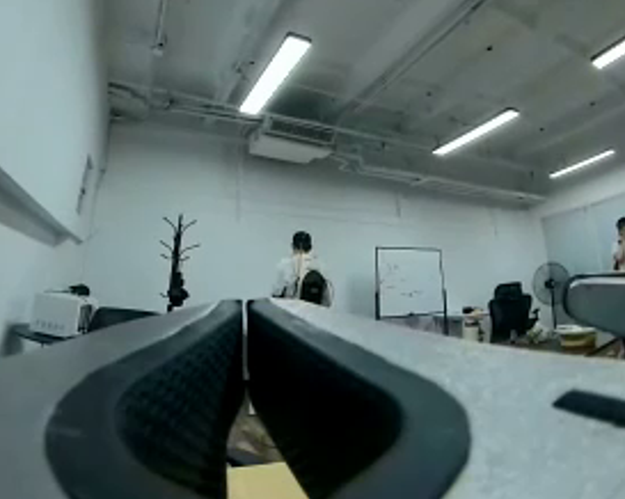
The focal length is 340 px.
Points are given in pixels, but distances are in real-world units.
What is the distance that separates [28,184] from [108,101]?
2.533 metres

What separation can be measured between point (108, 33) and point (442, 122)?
4.928 meters

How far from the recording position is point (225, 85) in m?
3.254

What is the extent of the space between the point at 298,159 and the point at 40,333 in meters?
3.647

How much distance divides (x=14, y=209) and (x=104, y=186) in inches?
89.04

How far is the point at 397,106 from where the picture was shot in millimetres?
4688

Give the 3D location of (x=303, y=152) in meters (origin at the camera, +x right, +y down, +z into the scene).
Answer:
(-0.097, -1.243, 4.416)

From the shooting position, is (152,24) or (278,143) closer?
(152,24)

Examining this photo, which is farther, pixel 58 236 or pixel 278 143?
pixel 278 143

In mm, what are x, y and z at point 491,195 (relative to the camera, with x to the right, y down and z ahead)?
(3603, -908, 6876)

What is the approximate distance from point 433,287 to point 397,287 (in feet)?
2.320

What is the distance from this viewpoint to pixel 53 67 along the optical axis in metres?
1.270

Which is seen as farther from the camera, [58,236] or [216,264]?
[216,264]

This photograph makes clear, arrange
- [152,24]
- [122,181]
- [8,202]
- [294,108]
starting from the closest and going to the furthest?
[8,202], [152,24], [122,181], [294,108]

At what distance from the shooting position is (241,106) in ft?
10.205

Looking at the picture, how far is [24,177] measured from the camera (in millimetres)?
1266

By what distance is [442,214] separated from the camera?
6.144m

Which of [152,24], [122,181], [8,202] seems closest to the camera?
[8,202]

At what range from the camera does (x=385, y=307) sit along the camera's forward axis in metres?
4.803

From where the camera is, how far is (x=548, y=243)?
7016mm

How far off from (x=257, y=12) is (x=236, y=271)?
9.961 ft

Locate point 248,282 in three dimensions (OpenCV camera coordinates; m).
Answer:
(-0.784, 0.430, 4.431)

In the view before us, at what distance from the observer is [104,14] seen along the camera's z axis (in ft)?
6.575
